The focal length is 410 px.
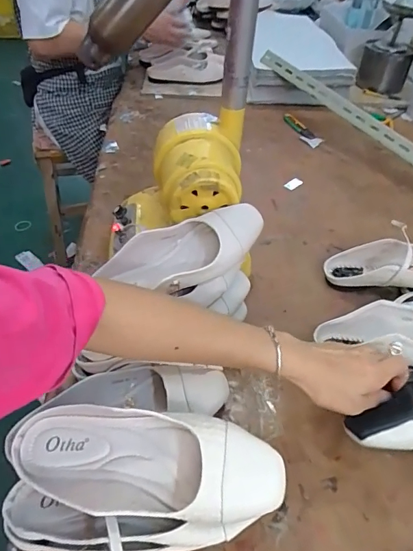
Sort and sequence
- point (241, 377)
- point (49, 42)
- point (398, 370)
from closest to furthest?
point (398, 370) → point (241, 377) → point (49, 42)

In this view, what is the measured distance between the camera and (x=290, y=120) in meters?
1.002

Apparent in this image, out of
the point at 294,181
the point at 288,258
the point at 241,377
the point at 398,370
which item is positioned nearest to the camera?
the point at 398,370

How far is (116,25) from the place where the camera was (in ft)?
1.423

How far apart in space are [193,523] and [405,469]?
248 millimetres

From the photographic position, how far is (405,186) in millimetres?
847

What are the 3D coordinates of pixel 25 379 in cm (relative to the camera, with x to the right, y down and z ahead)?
(-13.7, 7.7, 32.0)

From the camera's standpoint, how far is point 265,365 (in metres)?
0.408

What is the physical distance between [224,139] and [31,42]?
0.753 m

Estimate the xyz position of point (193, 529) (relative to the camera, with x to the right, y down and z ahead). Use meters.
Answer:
(-0.011, 0.206, 0.367)

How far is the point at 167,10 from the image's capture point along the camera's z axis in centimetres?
105.4

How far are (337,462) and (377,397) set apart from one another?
87 mm

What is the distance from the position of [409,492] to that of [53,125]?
3.850 ft

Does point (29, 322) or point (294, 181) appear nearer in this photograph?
point (29, 322)

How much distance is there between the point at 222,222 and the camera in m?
0.507

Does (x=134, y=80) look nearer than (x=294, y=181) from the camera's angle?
No

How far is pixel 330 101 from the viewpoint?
2.946ft

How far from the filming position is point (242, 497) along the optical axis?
0.354 meters

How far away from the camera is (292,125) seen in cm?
99.7

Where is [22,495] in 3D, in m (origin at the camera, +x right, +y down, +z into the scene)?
(-0.164, 0.193, 0.391)

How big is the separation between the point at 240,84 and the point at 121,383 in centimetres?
39.7

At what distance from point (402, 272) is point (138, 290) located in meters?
0.390

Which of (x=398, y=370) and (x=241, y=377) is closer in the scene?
(x=398, y=370)
